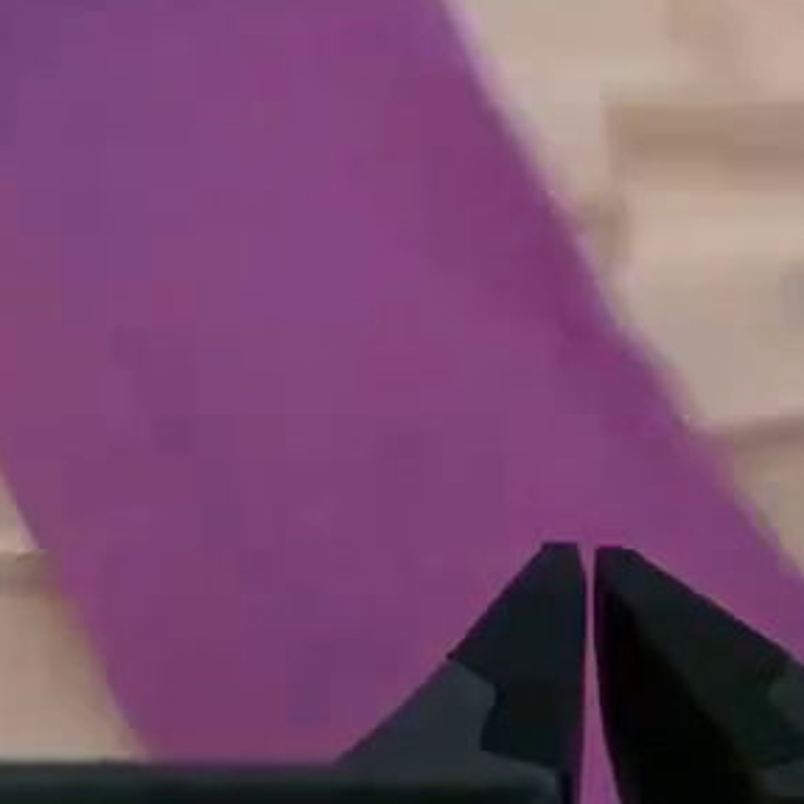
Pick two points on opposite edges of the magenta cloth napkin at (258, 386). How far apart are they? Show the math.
Real size ≈ 12.4 cm
Opposite edges: (32, 529), (549, 204)
Size in the image = √((549 − 32)² + (529 − 204)²) = 611 px
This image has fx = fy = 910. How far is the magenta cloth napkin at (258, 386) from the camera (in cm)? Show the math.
Depth = focal length × real size ÷ size in the image = 910 × 12.4 ÷ 611 = 18.5 cm
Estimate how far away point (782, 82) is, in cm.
23.0
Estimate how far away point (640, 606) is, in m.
0.086
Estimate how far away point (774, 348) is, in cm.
22.0
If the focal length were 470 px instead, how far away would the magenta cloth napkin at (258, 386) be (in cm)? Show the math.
Depth = focal length × real size ÷ size in the image = 470 × 12.4 ÷ 611 = 9.5 cm
